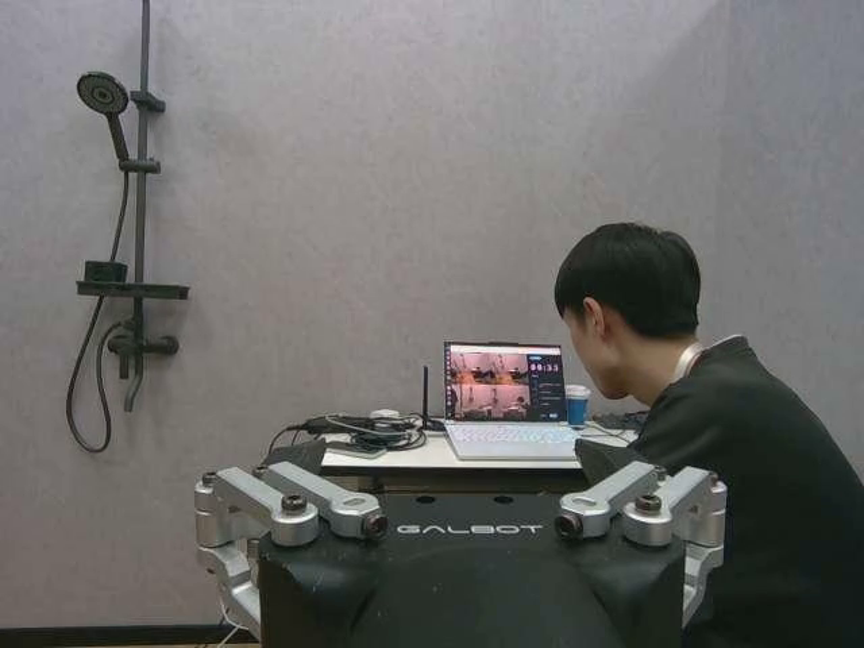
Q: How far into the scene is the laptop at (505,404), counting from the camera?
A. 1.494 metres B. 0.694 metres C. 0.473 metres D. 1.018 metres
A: A. 1.494 metres
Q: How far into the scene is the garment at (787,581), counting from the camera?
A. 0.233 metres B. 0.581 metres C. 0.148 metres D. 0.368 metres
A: B. 0.581 metres
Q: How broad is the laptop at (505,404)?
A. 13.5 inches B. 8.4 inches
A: A. 13.5 inches
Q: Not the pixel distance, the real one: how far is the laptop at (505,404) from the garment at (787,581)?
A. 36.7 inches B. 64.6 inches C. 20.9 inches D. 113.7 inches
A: A. 36.7 inches
